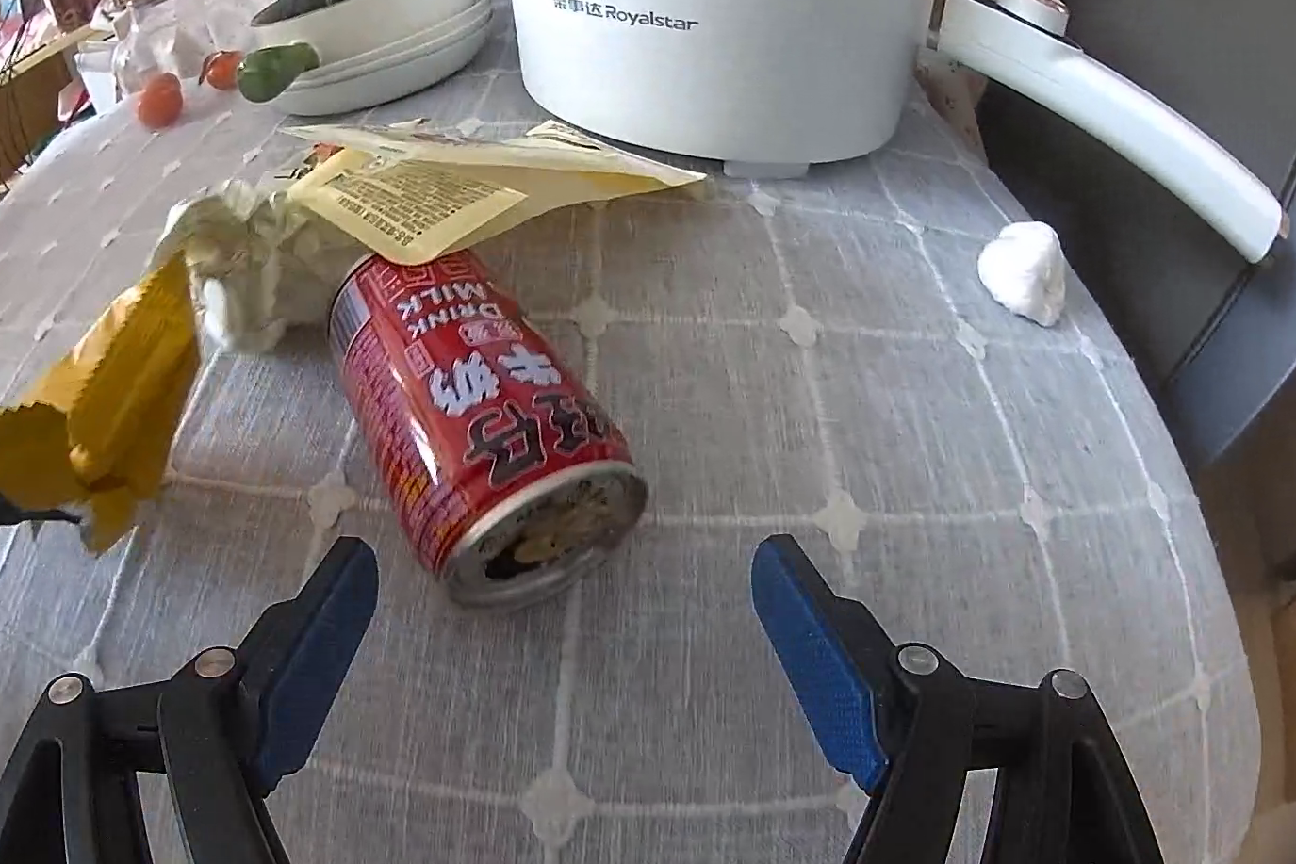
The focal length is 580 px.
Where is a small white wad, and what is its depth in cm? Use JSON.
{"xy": [1025, 268], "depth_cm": 17.1}
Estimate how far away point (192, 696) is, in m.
0.059
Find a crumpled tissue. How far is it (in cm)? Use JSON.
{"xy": [253, 266], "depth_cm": 15.7}
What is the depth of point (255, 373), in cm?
18.4
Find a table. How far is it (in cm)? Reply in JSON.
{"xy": [845, 387], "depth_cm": 16.8}
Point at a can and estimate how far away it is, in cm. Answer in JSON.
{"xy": [482, 410], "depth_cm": 11.1}
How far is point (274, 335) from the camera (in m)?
0.179
